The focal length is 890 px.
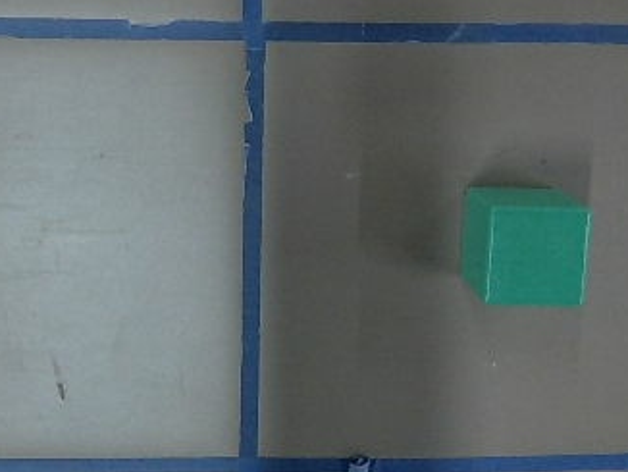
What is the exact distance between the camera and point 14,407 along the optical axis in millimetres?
484

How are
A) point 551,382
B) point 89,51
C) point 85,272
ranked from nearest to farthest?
point 89,51, point 85,272, point 551,382

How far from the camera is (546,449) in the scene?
51.8 centimetres

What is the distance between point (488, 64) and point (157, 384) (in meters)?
0.245

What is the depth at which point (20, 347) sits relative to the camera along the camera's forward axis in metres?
0.476

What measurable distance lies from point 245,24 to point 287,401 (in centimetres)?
20.6

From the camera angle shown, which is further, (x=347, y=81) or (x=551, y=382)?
(x=551, y=382)

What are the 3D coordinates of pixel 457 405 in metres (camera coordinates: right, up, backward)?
(0.079, -0.093, -0.507)

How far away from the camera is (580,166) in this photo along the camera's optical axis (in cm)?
47.9

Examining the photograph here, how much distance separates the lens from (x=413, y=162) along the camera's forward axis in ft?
1.542

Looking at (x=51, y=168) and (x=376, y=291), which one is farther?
(x=376, y=291)

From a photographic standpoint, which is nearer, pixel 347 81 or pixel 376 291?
pixel 347 81

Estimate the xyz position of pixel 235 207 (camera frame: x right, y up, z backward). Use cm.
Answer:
(-4.1, 1.5, -46.8)

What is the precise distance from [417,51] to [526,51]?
0.057 meters

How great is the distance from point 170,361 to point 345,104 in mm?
167

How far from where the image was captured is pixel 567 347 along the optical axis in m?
0.504

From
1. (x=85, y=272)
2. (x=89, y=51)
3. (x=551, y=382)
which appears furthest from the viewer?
(x=551, y=382)

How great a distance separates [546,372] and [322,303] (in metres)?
0.131

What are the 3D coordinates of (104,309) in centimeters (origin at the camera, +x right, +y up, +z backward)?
(-11.2, -3.9, -47.5)

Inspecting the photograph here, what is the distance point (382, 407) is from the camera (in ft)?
1.650

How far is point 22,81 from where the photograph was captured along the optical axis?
441 millimetres

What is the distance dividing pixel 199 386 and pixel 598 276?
224 mm

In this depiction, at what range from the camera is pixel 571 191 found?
1.581ft
